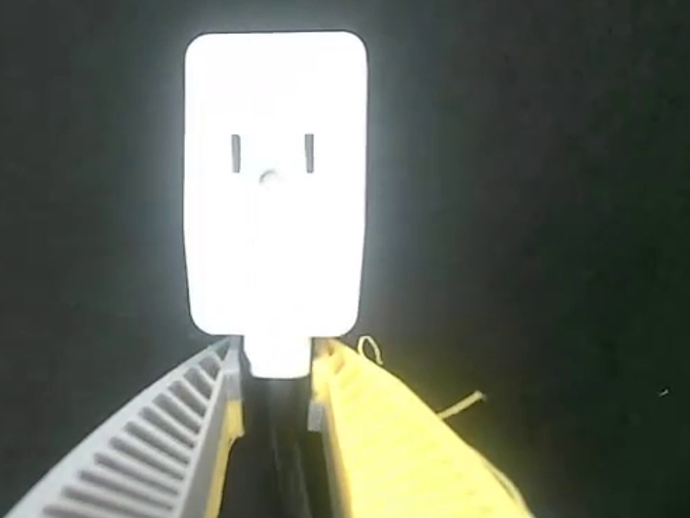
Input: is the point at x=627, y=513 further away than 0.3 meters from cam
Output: nope
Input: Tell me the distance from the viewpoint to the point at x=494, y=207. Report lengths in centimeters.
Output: It's about 15 centimeters away.
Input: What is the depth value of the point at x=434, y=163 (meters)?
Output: Roughly 0.14 meters.
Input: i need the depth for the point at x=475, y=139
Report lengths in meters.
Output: Looks like 0.14 meters.
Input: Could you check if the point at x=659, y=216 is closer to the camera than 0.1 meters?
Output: nope
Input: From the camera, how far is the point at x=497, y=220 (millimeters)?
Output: Roughly 146 millimeters.
